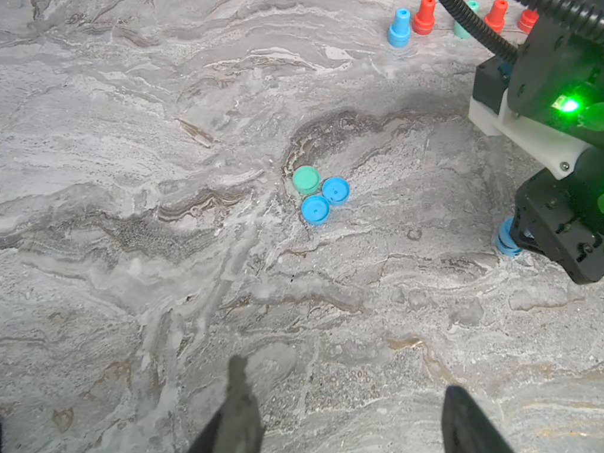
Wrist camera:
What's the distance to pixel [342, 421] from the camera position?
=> 12.1 in
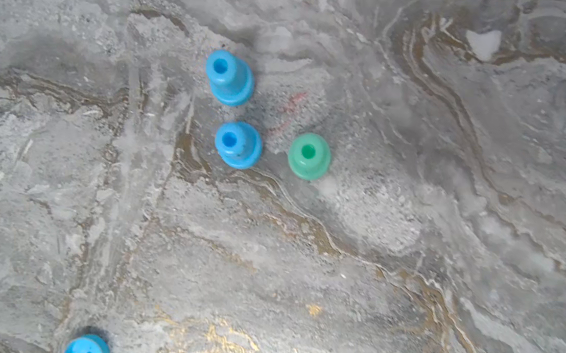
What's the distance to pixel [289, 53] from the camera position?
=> 8.8 in
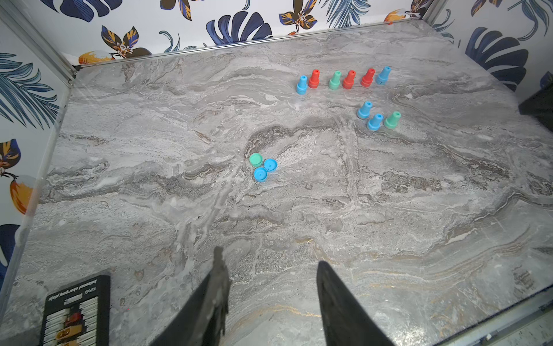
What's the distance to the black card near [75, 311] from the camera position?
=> 9.9 in
